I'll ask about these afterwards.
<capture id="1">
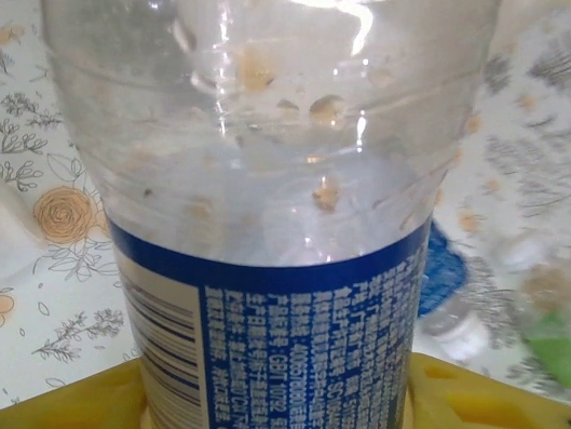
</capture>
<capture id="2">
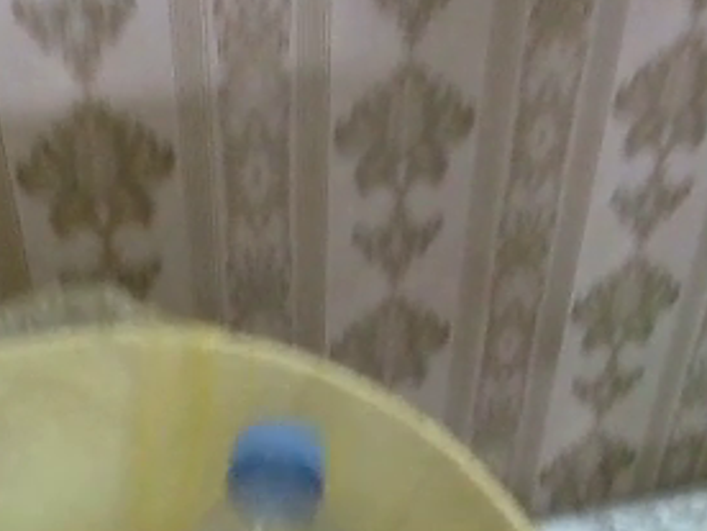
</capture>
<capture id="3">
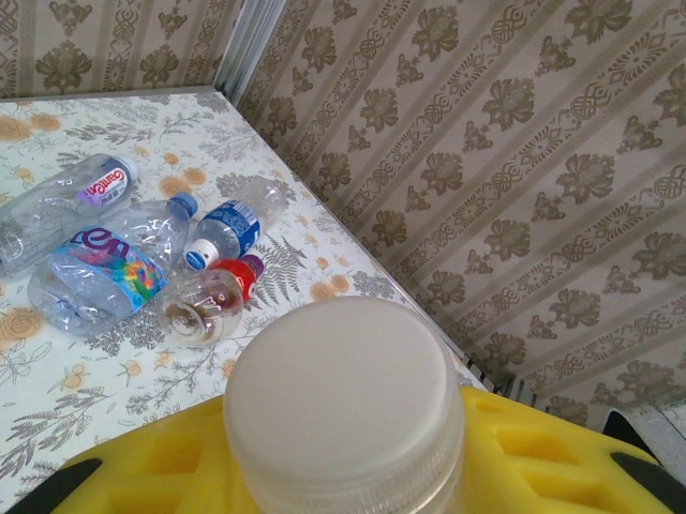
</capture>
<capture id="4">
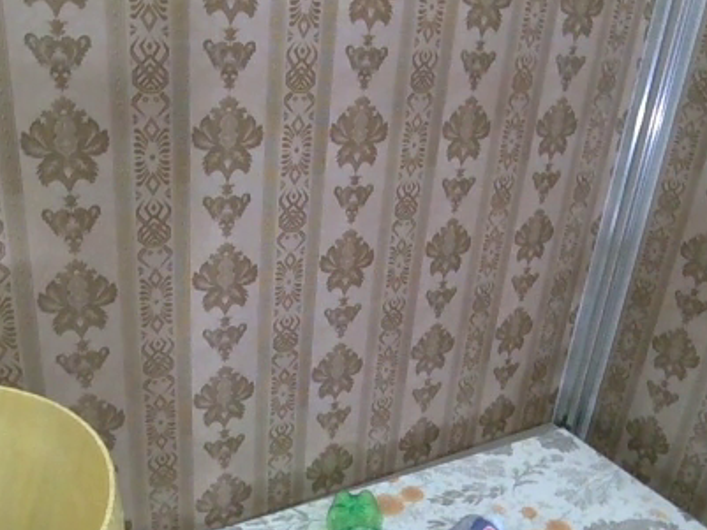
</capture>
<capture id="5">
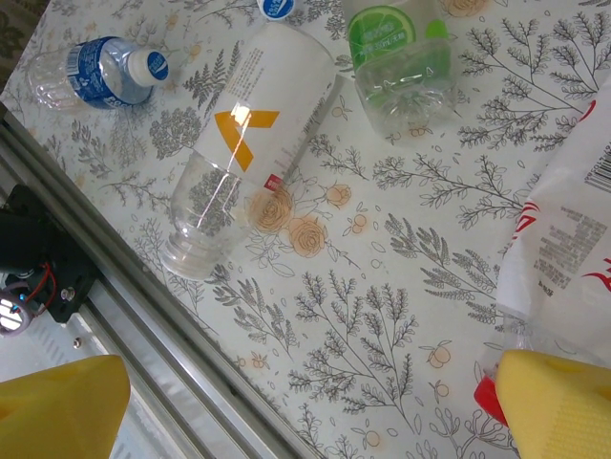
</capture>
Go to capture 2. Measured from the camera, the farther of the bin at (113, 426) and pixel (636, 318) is pixel (636, 318).
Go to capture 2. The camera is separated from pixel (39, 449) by 360 millimetres.
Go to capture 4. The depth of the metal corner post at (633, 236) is 950 millimetres.
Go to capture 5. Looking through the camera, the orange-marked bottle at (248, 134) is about 239 millimetres away.
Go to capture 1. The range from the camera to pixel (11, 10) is 302 millimetres.
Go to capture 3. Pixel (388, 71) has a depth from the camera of 620 millimetres.
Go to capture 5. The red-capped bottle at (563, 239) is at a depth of 187 millimetres.
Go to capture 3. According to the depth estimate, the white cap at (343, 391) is 66 millimetres from the camera.
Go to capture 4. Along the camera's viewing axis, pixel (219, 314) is 679 millimetres out.
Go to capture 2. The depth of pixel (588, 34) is 461 millimetres.
